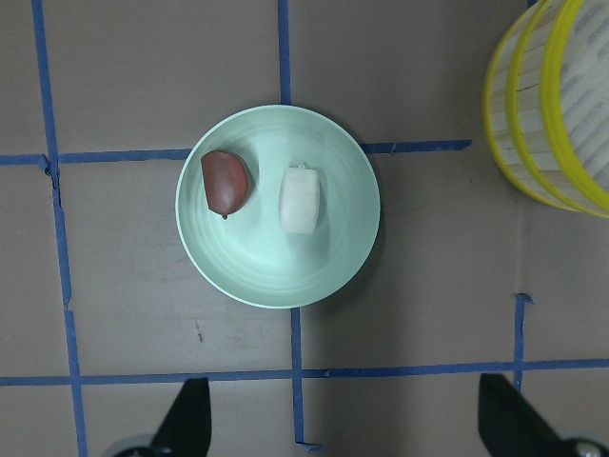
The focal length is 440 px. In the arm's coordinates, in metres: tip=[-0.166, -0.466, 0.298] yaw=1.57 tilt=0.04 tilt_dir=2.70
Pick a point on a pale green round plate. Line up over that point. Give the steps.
Pale green round plate: at (267, 267)
Where the gripper would land: (316, 262)
Error right in the picture ≈ -0.052 m
Error up in the picture ≈ -0.004 m
Picture right, in the arm's axes = (cos(yaw), sin(yaw)) = (cos(1.57), sin(1.57)) = (0.001, 1.000)
Picture up, in the arm's axes = (-sin(yaw), cos(yaw)) = (-1.000, 0.001)
Move = error right * picture right + error up * picture up = -0.052 * (0.001, 1.000) + (-0.004) * (-1.000, 0.001) = (0.004, -0.052) m
Goal = tip + move = (-0.166, -0.466) + (0.004, -0.052) = (-0.162, -0.518) m
Length of the move = sqrt(0.004^2 + (-0.052)^2) = 0.052 m
Lined up before the move (within 0.02 m)? 0.052 >= 0.02, so no
